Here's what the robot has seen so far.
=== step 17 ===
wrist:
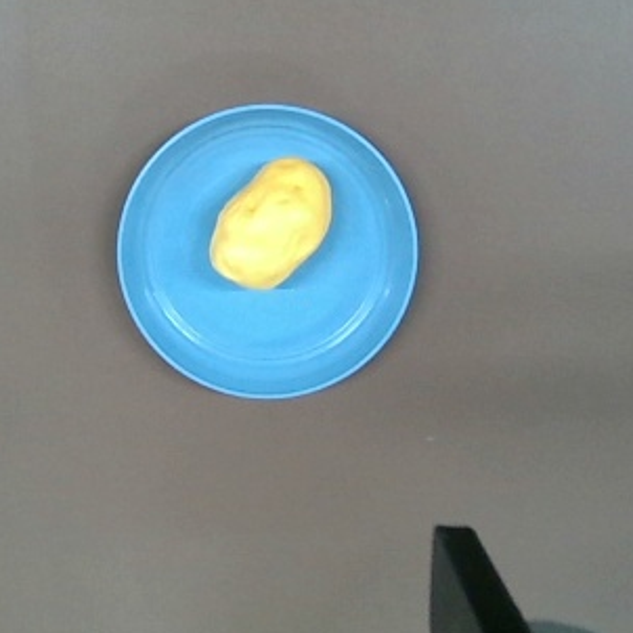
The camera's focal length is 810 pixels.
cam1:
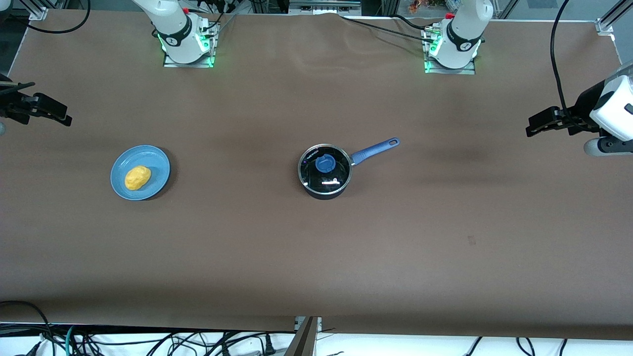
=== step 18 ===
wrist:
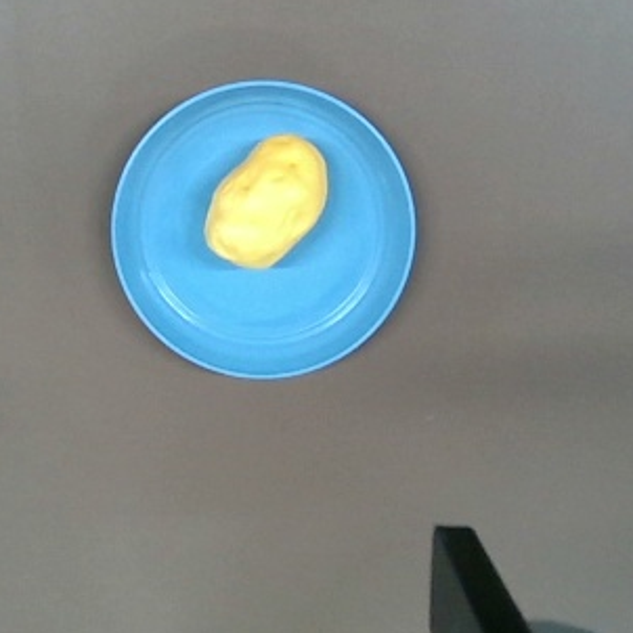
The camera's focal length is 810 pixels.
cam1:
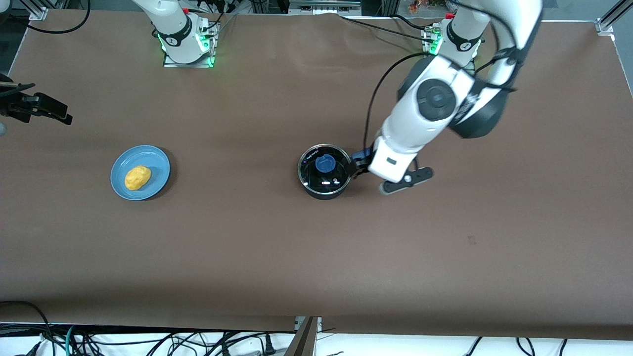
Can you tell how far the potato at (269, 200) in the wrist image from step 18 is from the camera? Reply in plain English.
The estimated depth of the potato at (269, 200) in the wrist image from step 18 from the camera is 50.3 centimeters.

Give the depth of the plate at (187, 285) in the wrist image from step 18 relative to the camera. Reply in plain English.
Seen from the camera, the plate at (187, 285) in the wrist image from step 18 lies at a depth of 56.1 centimeters.

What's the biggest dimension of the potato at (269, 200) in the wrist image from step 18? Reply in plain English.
Taking its longest dimension, the potato at (269, 200) in the wrist image from step 18 measures about 9.3 centimeters.

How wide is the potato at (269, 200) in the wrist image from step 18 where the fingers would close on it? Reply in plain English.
Width-wise, the potato at (269, 200) in the wrist image from step 18 comes in at 6.1 centimeters.

